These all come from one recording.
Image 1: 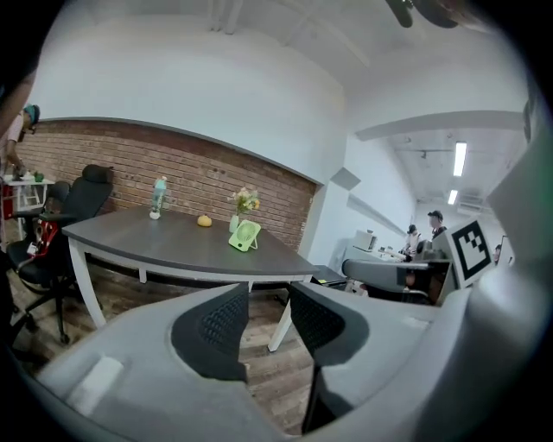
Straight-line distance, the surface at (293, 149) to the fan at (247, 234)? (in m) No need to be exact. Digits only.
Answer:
0.99
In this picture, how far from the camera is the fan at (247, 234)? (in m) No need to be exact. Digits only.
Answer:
0.68
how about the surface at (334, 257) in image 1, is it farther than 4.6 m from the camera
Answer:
no
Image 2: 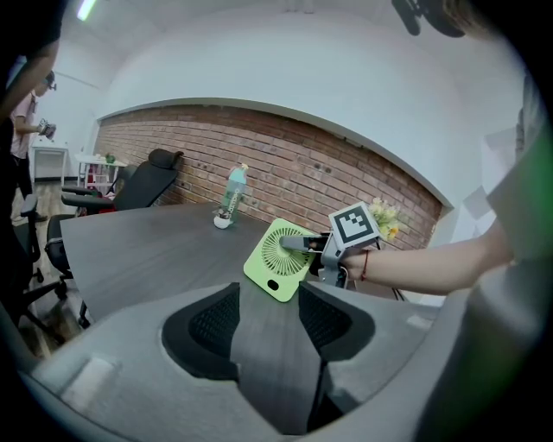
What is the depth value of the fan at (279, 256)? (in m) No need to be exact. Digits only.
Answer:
0.30
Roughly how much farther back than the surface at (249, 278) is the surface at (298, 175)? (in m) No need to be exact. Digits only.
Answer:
0.48
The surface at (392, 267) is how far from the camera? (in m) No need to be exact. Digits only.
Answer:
0.16
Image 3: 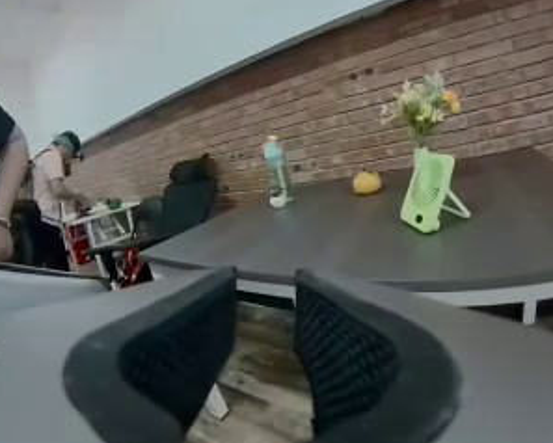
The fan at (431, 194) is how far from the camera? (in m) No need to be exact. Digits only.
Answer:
0.56
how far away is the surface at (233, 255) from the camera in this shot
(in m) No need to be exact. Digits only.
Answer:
0.73
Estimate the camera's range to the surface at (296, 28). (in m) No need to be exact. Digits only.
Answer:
1.00
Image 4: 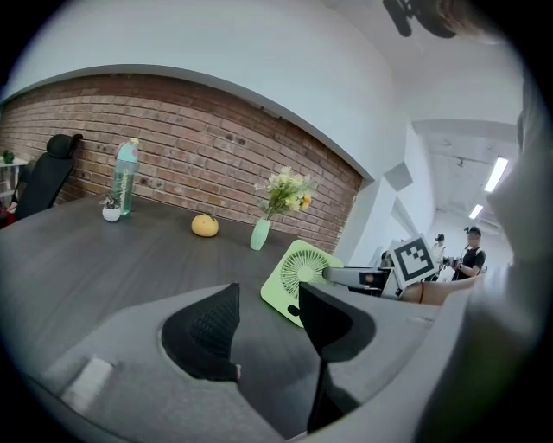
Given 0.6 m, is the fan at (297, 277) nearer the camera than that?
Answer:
yes
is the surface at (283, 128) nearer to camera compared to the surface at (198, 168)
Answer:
no
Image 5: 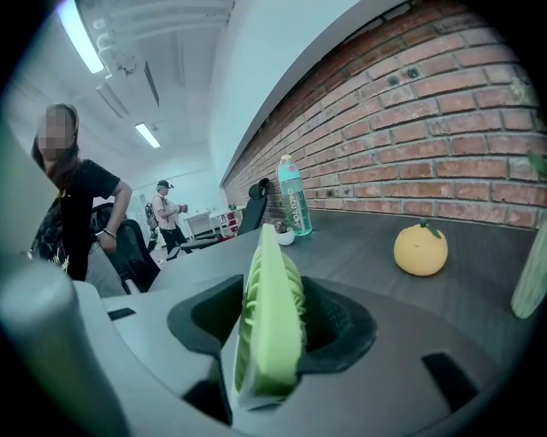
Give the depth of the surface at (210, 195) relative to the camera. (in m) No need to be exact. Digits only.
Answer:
3.99
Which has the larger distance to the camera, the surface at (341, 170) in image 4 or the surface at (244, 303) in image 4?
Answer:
surface at (341, 170) in image 4
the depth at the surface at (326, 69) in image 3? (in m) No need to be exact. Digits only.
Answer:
1.13
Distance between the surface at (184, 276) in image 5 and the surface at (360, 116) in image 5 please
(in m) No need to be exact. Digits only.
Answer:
0.82
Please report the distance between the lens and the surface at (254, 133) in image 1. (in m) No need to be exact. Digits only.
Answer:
1.03
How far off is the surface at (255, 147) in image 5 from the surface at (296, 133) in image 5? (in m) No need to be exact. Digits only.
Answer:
0.61
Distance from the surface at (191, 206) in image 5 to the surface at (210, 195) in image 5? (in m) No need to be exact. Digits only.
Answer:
0.72
